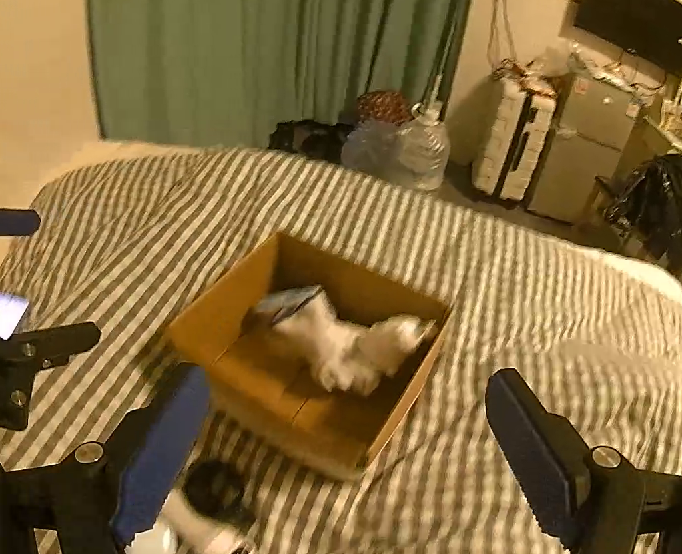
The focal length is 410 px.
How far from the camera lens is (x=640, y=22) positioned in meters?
1.42

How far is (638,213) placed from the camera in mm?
1180

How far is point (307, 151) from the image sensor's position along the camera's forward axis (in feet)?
6.95

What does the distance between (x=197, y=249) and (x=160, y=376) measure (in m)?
0.17

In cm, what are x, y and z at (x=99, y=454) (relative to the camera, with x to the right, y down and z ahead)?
(-5.4, 4.1, 7.5)

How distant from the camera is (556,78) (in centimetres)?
166.9

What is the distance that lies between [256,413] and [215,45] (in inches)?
55.55

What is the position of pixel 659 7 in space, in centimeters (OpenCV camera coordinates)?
(167.4, -139.5, 130.7)

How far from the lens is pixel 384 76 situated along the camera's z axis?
2.24 m

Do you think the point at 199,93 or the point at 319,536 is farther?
the point at 199,93

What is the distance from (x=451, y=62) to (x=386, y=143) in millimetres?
679

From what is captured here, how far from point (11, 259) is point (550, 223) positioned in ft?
7.20

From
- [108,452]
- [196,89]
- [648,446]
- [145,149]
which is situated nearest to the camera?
[108,452]

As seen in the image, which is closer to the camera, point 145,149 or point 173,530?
point 173,530

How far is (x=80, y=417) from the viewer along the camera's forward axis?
0.32m

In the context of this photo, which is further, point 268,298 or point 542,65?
point 542,65

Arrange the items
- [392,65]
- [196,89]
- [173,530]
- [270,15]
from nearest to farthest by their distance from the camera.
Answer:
1. [173,530]
2. [196,89]
3. [270,15]
4. [392,65]

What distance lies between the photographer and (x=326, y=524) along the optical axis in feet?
1.11

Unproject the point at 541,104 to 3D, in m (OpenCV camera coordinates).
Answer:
(0.913, -0.778, 1.598)

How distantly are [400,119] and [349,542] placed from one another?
7.261 feet

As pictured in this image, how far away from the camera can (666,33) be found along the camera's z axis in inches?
54.46

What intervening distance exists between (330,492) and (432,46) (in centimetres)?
229.7

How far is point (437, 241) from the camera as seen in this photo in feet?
2.00
